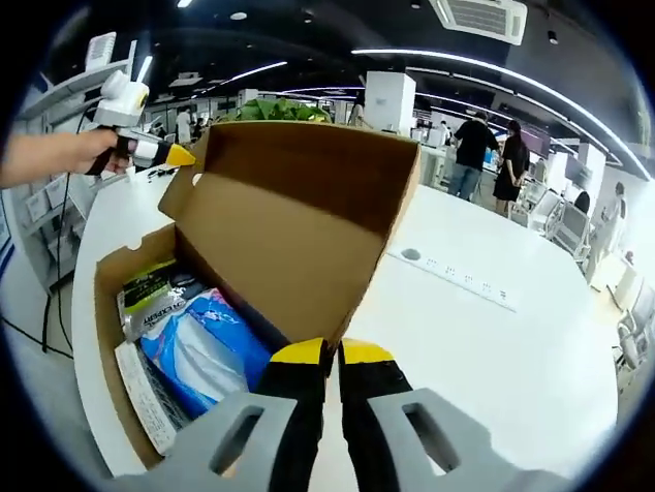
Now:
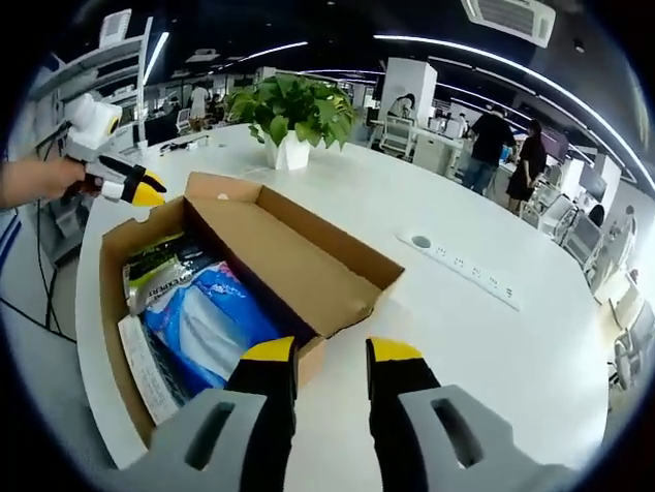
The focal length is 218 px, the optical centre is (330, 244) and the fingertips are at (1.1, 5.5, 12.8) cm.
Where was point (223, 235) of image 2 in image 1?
[213, 261]
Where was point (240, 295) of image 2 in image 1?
[233, 321]
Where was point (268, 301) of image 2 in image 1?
[260, 326]
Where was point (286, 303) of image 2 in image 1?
[278, 328]
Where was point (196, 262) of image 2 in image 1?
[189, 288]
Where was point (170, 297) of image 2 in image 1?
[165, 324]
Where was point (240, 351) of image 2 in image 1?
[237, 377]
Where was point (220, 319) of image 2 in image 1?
[215, 346]
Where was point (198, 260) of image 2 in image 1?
[191, 287]
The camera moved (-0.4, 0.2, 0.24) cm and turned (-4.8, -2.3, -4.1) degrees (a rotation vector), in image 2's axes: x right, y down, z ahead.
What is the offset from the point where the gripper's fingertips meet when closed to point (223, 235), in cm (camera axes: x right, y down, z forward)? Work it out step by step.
Same point in image 1: (213, 261)
Lens distortion: too large to triangulate
Estimated depth ≈ 21.9 cm
Right of the camera ≈ -11.7 cm
Down from the camera ≈ -1.0 cm
From the fingertips = (right, down, depth) − fingertips = (-11.7, -1.0, 21.9) − (1.1, 5.5, 12.8) = (-12.8, -6.5, 9.1) cm
Between the fingers? no
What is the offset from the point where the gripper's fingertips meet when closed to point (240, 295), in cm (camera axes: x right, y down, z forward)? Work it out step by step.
Same point in image 1: (233, 321)
Lens distortion: too large to triangulate
Estimated depth ≈ 17.1 cm
Right of the camera ≈ -7.7 cm
Down from the camera ≈ 4.3 cm
From the fingertips = (right, down, depth) − fingertips = (-7.7, 4.3, 17.1) − (1.1, 5.5, 12.8) = (-8.8, -1.2, 4.3) cm
Between the fingers? no
